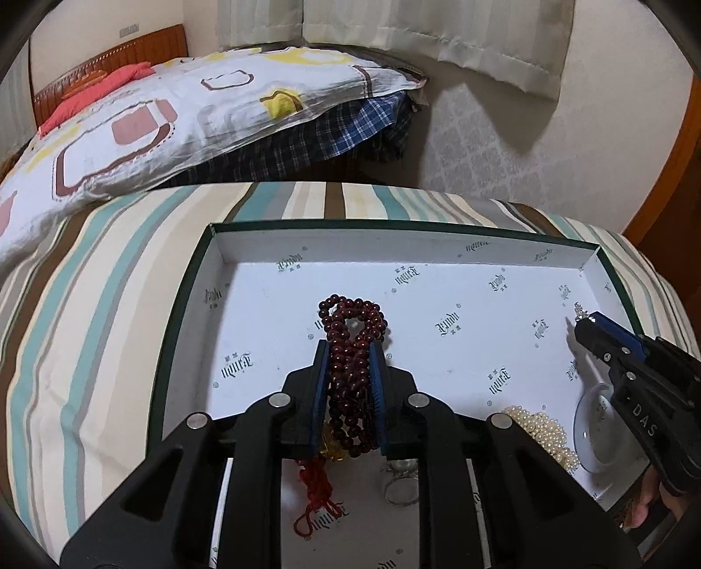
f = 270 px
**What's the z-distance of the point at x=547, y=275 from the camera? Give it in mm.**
187 mm.

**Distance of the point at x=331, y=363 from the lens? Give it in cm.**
11.8 cm.

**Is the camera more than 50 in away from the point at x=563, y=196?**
No.

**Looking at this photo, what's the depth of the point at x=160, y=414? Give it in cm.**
8.4 cm.

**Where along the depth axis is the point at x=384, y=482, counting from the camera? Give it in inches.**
3.9 in.

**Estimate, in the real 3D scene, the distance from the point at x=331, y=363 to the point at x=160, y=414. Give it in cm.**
8.3 cm.

